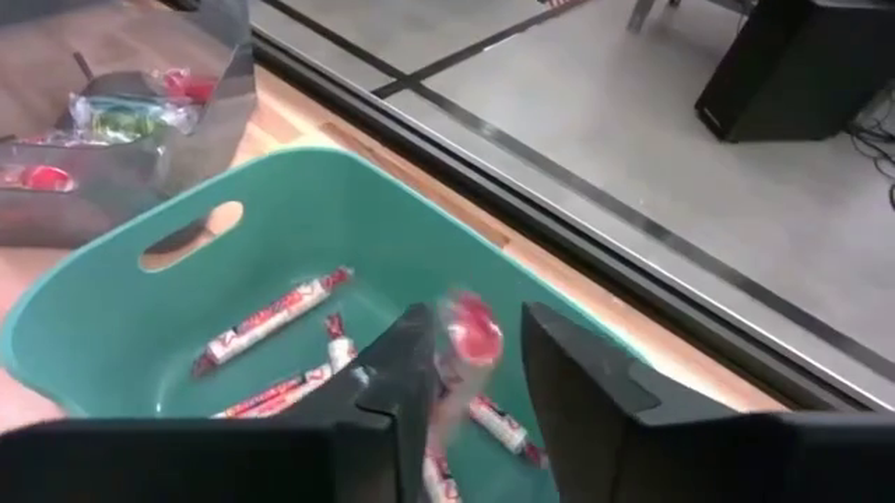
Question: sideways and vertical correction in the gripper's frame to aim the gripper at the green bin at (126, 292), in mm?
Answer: left 137 millimeters, down 24 millimeters

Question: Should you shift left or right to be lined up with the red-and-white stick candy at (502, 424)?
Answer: right

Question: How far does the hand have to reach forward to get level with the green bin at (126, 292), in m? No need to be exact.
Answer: 0.06 meters

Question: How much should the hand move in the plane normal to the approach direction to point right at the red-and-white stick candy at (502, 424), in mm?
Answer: right 16 millimeters, down 94 millimeters

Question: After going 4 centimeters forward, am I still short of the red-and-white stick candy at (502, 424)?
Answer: yes

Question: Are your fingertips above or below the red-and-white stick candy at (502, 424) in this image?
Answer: above

